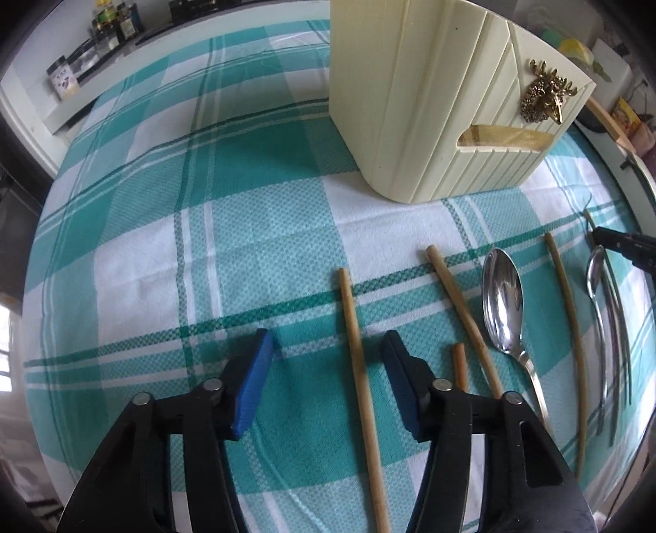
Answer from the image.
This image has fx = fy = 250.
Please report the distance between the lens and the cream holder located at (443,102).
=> 79 mm.
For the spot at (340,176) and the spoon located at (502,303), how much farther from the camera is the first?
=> 47 mm.
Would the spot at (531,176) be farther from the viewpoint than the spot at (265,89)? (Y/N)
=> N.
